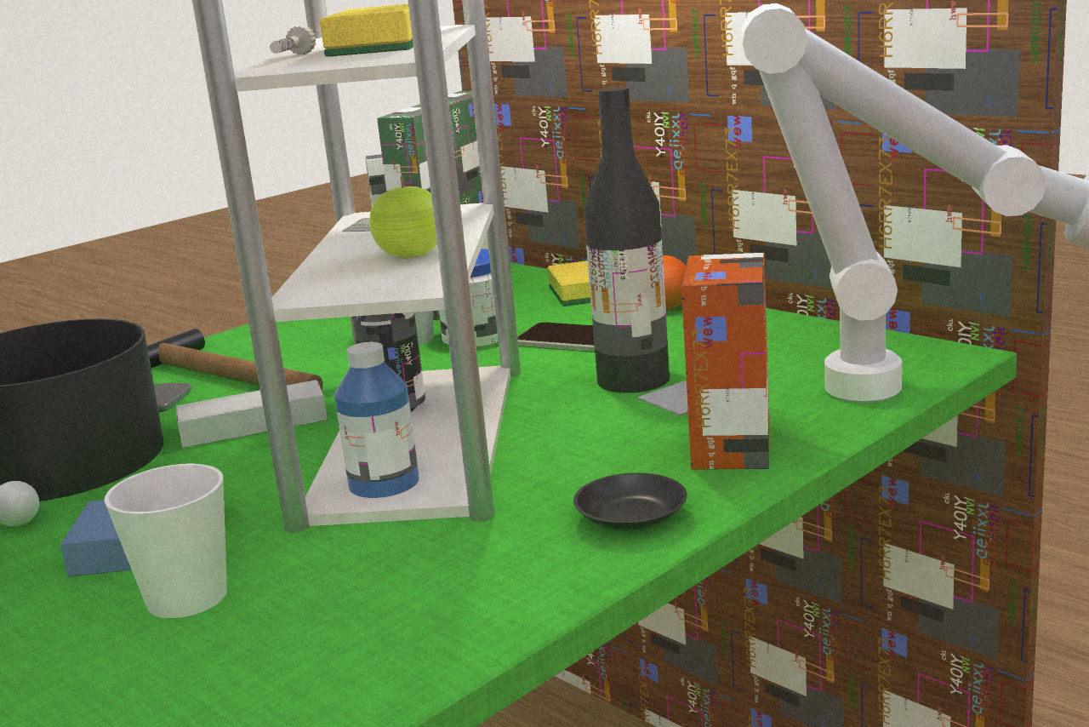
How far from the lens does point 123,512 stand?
0.89m

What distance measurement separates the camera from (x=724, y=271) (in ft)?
3.49

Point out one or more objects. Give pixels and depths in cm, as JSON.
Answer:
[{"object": "sponge", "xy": [367, 31], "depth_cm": 102.1}, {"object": "bolt", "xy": [295, 41], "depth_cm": 104.8}]

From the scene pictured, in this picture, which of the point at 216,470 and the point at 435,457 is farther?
the point at 435,457

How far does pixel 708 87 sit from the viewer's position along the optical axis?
151.6 centimetres

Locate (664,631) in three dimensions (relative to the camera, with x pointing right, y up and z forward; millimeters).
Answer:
(180, -400, 1870)

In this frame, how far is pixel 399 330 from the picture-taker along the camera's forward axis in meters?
1.22

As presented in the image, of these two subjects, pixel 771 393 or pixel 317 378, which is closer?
pixel 771 393

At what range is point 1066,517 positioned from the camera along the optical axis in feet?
8.10

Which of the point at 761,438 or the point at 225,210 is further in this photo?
the point at 225,210

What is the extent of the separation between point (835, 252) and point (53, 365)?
802 mm

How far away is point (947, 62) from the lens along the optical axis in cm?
129.0

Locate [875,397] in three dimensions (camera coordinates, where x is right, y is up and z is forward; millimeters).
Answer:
(314, -33, 1191)

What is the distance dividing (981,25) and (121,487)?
0.92m

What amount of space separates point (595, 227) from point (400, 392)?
293 mm

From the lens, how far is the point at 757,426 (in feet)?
3.50

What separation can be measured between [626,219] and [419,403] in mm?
275

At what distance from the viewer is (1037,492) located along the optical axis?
1.37 metres
